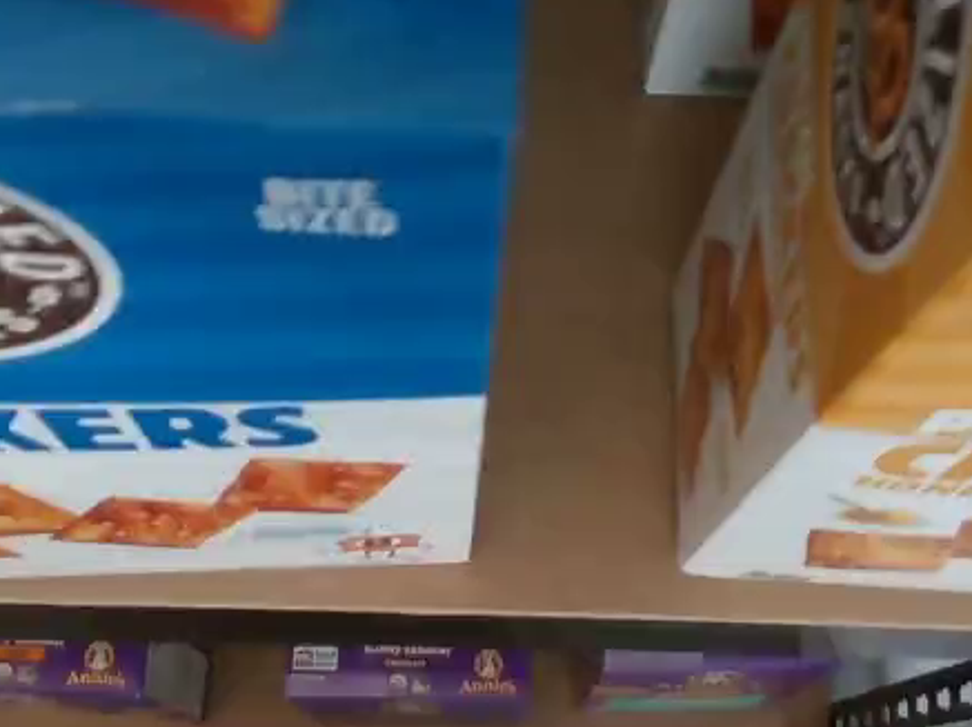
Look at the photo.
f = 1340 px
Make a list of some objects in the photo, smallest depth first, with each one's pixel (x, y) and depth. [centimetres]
- purple snack box: [463, 683], 75.8 cm
- purple snack box: [628, 679], 80.0 cm

